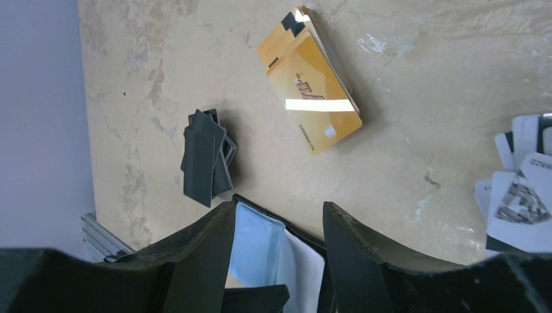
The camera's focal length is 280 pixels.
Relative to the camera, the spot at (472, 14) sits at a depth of 184 millimetres.
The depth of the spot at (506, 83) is 178 millimetres.
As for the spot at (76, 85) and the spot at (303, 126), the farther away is the spot at (76, 85).
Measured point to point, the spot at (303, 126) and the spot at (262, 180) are 100 millimetres apart.
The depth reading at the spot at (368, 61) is 230 millimetres.
